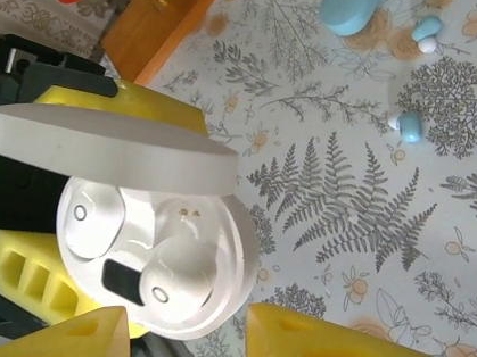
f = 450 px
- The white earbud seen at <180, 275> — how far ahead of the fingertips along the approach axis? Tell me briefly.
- 0.007 meters from the fingertips.
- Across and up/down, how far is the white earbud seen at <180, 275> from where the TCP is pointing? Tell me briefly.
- Roughly 0.001 meters to the left and 0.008 meters up.
